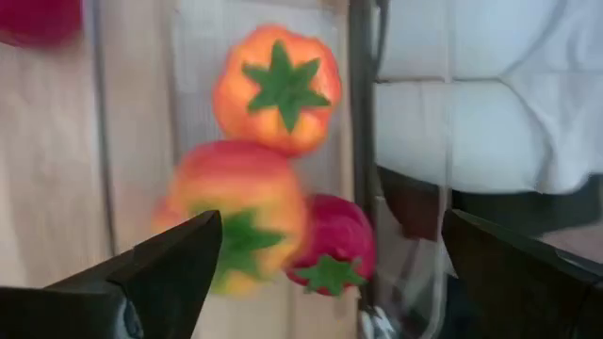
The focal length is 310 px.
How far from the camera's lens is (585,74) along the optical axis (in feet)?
1.494

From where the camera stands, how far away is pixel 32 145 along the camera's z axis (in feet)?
0.602

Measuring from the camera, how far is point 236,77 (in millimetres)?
155

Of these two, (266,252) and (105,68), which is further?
(105,68)

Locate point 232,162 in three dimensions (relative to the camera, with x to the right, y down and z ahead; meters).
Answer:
(-0.033, -0.005, 0.141)

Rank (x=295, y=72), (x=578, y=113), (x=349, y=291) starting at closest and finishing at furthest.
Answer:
(x=295, y=72), (x=349, y=291), (x=578, y=113)

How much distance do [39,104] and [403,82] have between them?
0.467m

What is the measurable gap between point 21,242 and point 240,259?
156 mm

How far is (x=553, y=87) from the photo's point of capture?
1.599ft

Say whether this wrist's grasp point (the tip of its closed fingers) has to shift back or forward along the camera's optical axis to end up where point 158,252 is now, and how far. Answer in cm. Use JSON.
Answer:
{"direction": "back", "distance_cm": 3.7}

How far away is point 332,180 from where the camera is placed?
24.8 cm

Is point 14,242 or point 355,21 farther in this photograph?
point 355,21

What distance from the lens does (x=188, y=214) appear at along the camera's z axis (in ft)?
0.446

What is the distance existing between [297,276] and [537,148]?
0.552 m

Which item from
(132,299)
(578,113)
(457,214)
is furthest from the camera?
(578,113)

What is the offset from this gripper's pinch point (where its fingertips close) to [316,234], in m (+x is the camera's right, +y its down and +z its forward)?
(-0.003, 0.017, 0.067)

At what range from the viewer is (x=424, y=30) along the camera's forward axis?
480mm

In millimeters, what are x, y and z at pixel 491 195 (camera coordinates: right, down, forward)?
(366, 45, 594)

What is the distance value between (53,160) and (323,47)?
0.179 meters

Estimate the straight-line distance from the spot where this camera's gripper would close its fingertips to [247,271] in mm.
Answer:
52

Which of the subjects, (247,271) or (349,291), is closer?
(247,271)

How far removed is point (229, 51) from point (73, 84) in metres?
0.099

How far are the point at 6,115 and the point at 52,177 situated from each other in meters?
0.042

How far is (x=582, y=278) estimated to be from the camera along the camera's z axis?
0.198 feet

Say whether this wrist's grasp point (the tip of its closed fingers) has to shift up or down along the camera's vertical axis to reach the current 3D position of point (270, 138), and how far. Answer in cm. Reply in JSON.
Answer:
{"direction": "up", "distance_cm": 3.7}

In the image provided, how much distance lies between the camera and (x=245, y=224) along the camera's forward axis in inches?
5.30

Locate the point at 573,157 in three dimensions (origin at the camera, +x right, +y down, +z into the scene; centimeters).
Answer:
(45.9, -2.5, 51.4)
